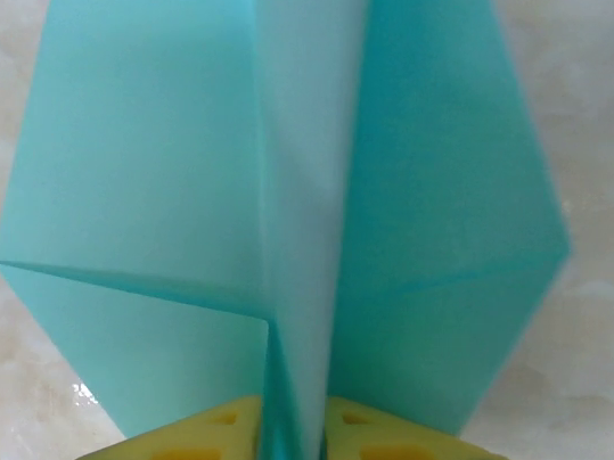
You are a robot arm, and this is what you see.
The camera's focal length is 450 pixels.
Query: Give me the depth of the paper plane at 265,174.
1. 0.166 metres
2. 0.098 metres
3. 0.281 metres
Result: 2
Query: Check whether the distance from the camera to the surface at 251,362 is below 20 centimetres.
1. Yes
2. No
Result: 1
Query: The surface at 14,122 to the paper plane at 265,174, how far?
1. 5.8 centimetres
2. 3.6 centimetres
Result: 1
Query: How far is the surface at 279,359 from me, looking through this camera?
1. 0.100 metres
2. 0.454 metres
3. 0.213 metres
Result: 1
